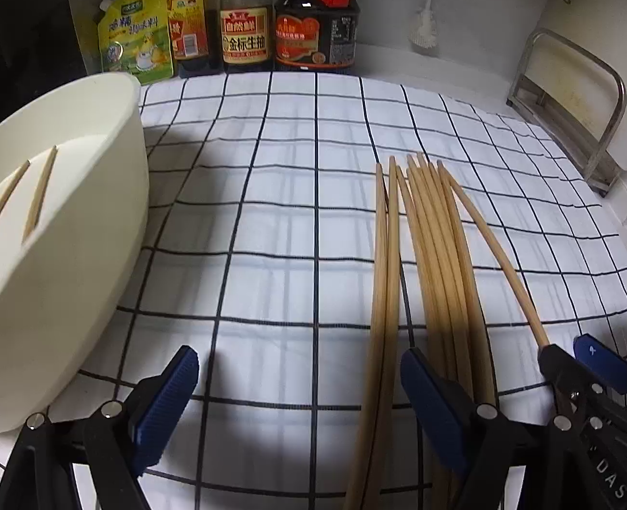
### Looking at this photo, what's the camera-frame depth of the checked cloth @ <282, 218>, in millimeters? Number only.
177

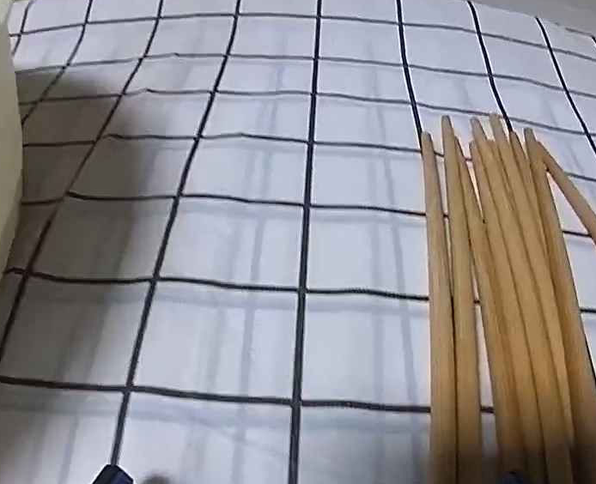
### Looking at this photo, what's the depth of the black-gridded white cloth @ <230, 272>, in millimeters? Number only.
169

